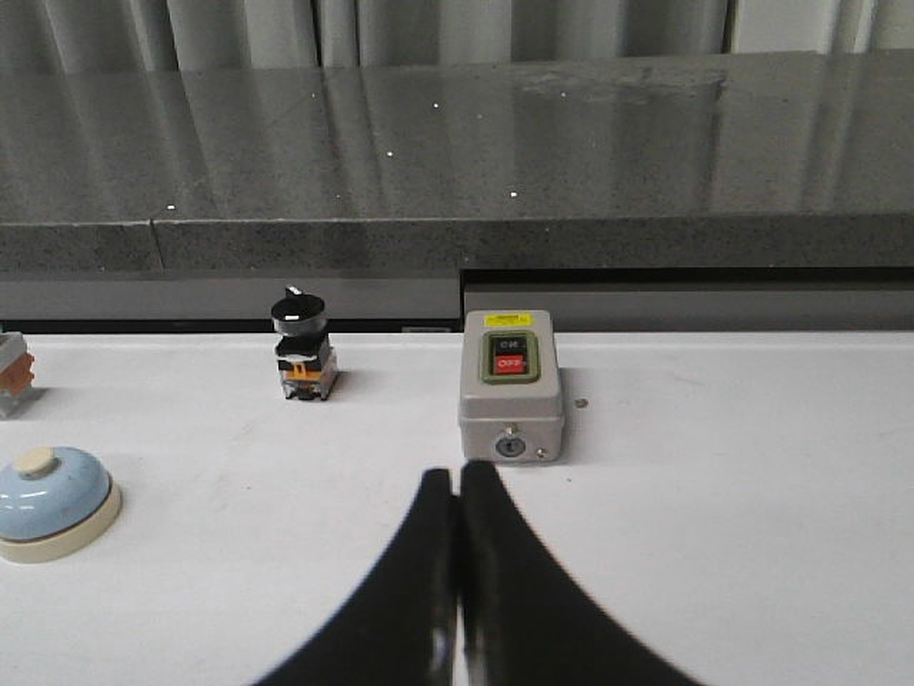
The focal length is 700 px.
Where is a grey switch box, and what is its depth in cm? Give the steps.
Position in the image: (511, 415)
Edge pixels: (460, 386), (560, 386)
Span in the image = 560 − 460 = 100 px
True span ≈ 5.6 cm
Depth = focal length × true span / span in the image = 700 × 5.6 / 100 = 39.2 cm
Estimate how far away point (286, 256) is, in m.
0.513
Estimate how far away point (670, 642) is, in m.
0.308
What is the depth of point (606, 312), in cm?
53.2
